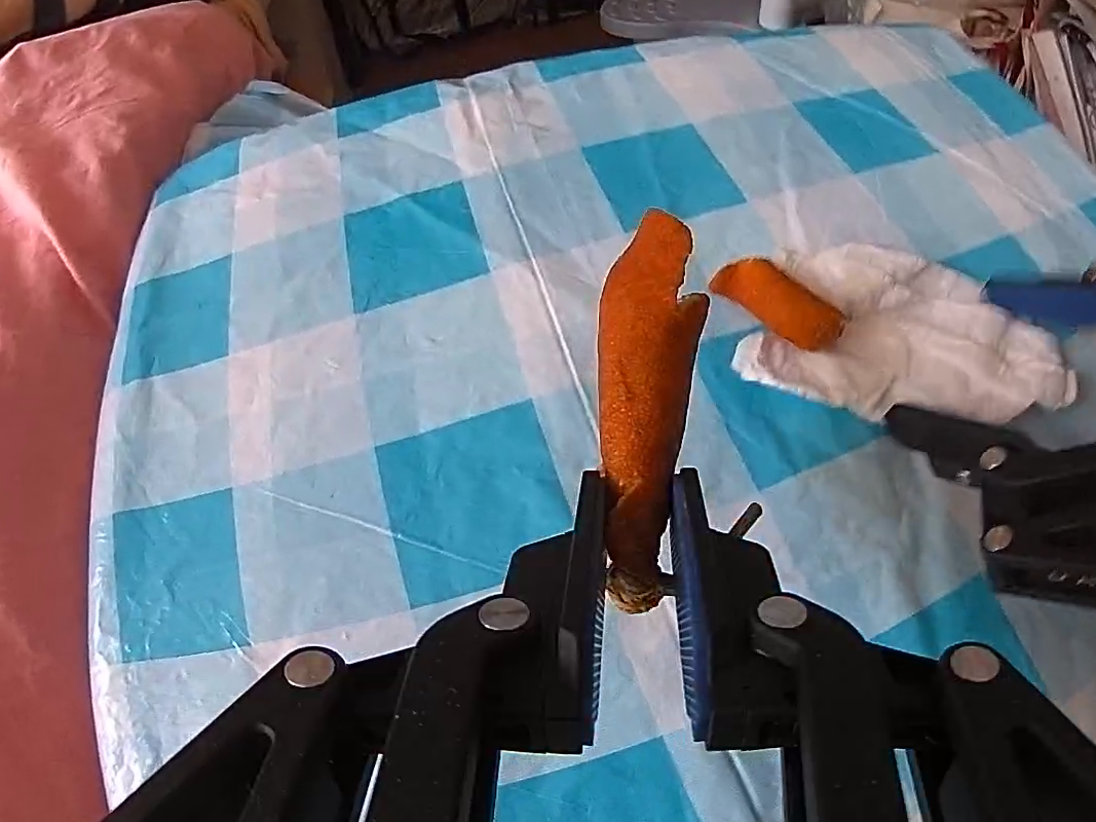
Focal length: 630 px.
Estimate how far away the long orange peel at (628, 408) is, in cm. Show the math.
Actual span ≈ 1.9 cm
Edge pixels: (597, 403), (686, 418)
Span in pixels = √((686 - 597)² + (418 - 403)²) = 90 px
Depth = focal length · actual span / span in pixels = 630 · 1.9 / 90 = 13.3 cm
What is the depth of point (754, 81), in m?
0.307
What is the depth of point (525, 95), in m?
0.298
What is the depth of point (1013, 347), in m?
0.201
